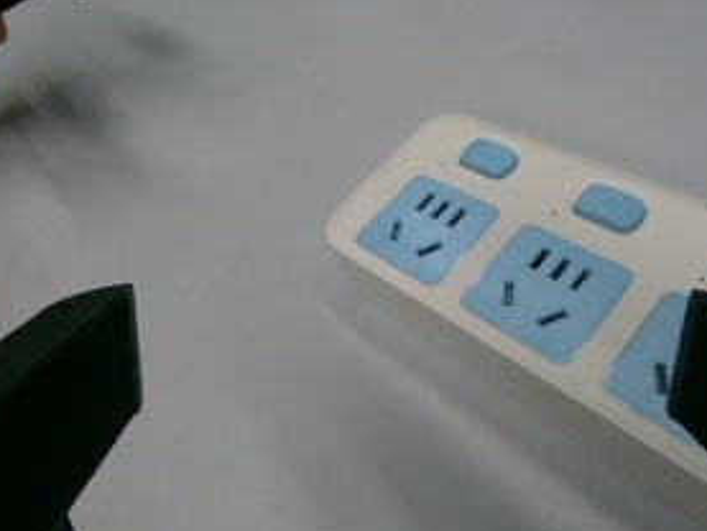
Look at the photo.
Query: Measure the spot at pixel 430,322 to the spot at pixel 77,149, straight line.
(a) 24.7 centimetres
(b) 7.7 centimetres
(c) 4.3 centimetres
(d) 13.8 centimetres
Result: a
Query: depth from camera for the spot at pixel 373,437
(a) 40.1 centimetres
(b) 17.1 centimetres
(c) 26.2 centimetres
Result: b
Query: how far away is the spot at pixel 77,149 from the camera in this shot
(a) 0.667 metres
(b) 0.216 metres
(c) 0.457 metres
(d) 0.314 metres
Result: d
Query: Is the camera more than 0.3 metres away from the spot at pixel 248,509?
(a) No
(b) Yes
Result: a
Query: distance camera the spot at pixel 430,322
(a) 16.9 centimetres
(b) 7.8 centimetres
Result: a
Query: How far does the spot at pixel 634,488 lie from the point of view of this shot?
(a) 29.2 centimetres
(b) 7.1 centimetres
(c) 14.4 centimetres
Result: c
